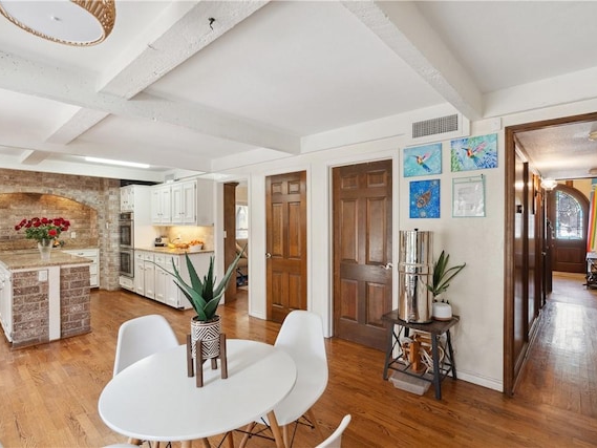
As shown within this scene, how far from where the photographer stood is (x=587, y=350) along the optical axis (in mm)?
3423

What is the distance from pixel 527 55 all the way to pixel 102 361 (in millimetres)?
4395

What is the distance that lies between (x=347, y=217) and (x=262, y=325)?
1893mm

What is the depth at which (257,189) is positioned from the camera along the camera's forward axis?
4.69 metres

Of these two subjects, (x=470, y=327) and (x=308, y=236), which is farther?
(x=308, y=236)

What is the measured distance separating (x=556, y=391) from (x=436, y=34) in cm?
288

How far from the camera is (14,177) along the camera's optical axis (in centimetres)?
597

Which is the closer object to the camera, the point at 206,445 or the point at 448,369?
the point at 206,445

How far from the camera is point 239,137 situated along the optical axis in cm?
338

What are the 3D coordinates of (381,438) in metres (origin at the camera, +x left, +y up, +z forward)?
(-0.53, -1.37, 2.07)

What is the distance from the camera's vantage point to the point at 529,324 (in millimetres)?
3824

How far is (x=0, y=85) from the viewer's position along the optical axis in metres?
2.07

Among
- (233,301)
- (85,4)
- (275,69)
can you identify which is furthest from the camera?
(233,301)

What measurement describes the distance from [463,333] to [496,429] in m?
0.81

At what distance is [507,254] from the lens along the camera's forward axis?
8.41 feet

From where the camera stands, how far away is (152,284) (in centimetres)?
584

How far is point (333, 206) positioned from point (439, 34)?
2.20 metres

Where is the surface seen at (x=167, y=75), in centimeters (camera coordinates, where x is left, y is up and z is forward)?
(92, 105, 231)

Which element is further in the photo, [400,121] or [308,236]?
[308,236]

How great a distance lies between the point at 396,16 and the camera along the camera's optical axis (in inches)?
56.4

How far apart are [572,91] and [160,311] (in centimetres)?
563

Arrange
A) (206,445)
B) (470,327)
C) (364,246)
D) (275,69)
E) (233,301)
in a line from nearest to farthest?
(206,445)
(275,69)
(470,327)
(364,246)
(233,301)

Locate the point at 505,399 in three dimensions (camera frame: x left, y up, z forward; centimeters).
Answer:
(-161, -136, 249)
